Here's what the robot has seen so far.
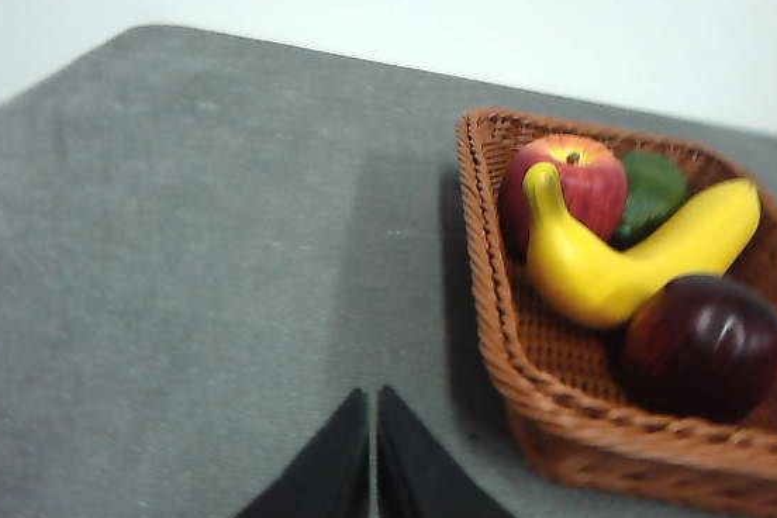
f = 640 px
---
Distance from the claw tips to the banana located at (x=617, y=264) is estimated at 21.9 cm.
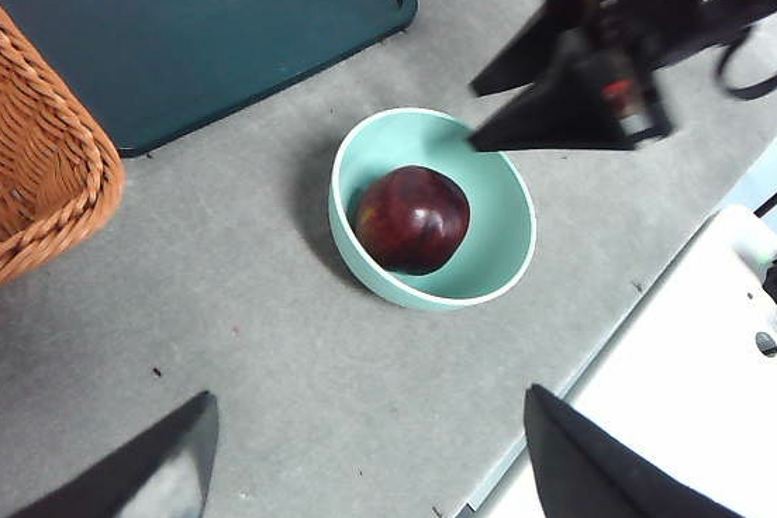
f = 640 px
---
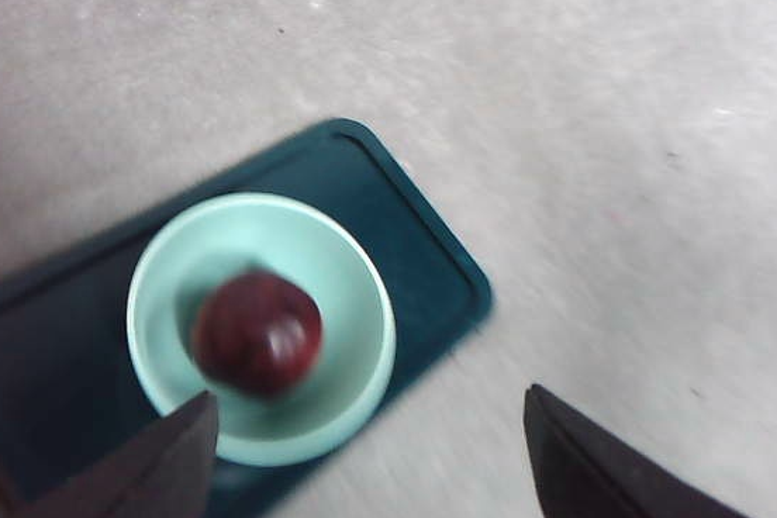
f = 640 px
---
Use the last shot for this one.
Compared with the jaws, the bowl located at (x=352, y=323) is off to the left.
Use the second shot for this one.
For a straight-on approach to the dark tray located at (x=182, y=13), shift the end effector 12.0 cm to the left and 7.1 cm up.
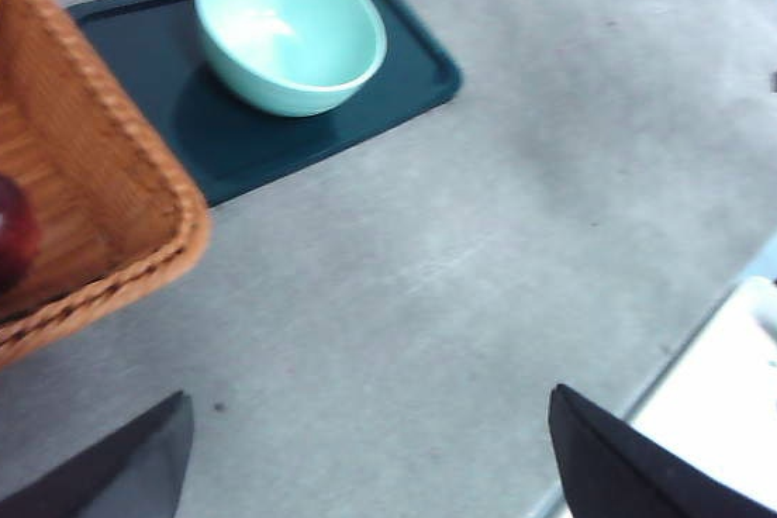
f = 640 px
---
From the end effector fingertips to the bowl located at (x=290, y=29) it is 39.7 cm.
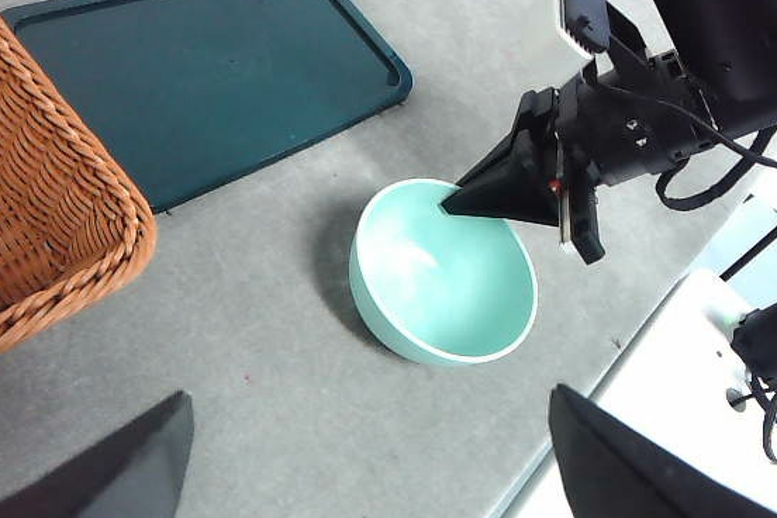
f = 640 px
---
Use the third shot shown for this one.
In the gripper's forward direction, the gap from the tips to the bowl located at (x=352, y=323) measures 18.9 cm.
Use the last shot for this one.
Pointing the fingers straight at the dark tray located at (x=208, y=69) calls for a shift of 11.5 cm to the left and 3.5 cm up.
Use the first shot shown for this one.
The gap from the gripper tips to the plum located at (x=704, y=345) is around 18.8 cm.
